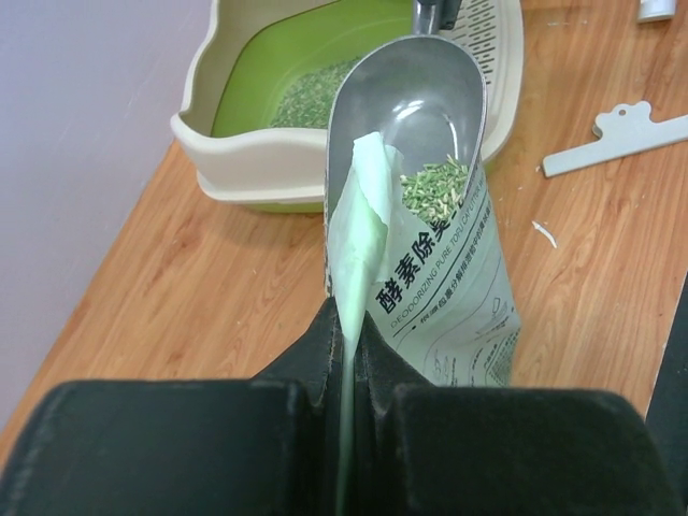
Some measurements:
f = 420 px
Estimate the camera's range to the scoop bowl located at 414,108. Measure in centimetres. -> about 22.7 centimetres
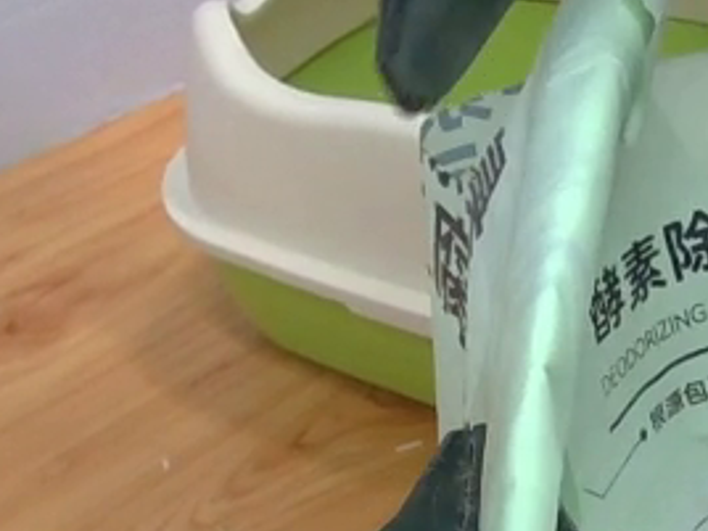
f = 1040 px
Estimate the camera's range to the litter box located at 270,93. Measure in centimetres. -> about 40.3 centimetres
